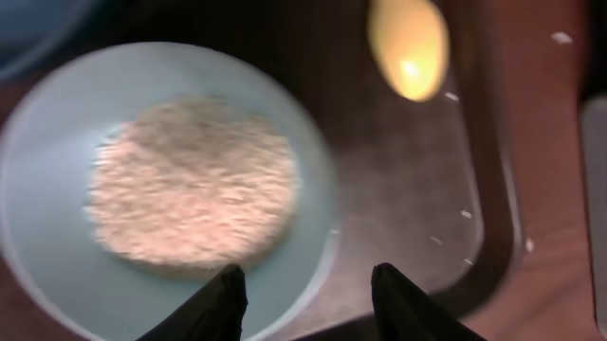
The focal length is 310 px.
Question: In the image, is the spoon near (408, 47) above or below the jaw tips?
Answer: above

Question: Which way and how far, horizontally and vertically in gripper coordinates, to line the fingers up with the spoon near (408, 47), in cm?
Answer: right 4.9 / up 6.1

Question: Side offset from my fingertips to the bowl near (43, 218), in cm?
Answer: left 10.1

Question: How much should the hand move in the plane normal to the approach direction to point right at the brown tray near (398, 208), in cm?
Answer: right 5.2 / down 2.1

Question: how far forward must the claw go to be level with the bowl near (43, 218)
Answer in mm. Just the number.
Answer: 27

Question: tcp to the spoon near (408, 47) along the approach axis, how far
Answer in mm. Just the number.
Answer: 85

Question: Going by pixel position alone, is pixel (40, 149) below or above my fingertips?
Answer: above

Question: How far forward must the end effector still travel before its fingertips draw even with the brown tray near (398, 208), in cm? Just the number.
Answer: 7.2

